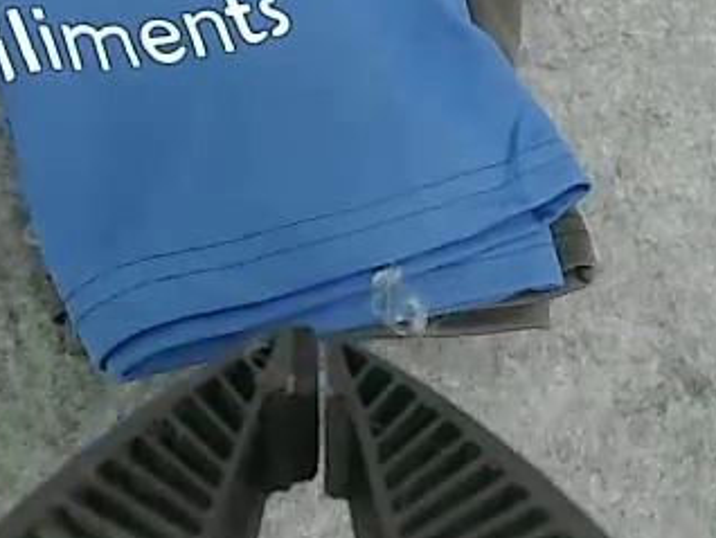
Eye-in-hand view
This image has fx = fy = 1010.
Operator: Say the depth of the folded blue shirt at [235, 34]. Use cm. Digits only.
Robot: 28.5
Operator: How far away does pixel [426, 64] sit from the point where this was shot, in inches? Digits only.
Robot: 11.6
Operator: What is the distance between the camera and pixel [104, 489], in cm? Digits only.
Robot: 10.1
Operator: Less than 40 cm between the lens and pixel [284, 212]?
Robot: yes
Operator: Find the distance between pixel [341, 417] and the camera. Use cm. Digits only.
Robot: 12.3
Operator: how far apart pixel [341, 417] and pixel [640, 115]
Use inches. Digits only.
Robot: 11.6
